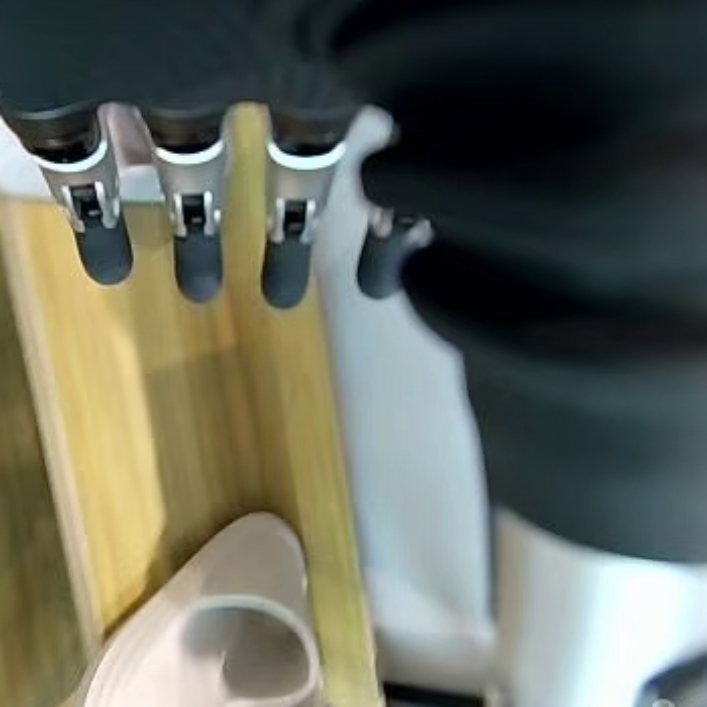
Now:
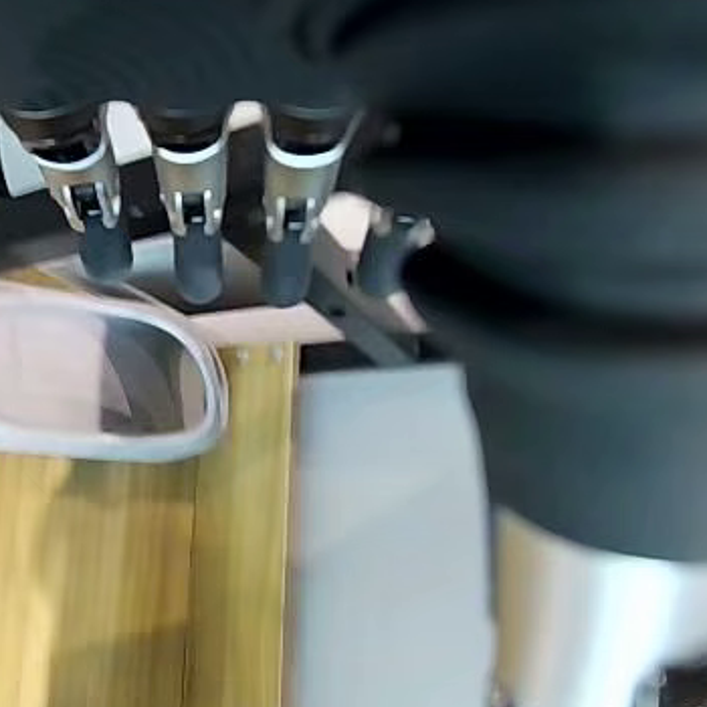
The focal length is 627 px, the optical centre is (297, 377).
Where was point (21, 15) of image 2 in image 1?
on the gripper
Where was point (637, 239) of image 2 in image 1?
on the gripper
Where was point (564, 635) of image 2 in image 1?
on the gripper
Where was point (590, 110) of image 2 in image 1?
on the gripper
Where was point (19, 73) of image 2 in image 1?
on the gripper
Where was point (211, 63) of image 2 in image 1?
on the gripper
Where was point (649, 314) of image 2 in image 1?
on the gripper
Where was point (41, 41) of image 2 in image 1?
on the gripper
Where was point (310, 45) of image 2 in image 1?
on the gripper
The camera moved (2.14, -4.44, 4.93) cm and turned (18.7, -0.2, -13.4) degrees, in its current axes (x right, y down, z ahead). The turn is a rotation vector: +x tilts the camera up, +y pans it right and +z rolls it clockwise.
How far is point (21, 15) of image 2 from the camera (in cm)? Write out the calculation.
In image 1: it moves with the camera, so can't triangulate
Depth by eye ≈ 6.8 cm
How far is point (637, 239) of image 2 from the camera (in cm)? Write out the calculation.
In image 1: it moves with the camera, so can't triangulate
Depth by eye ≈ 5.5 cm
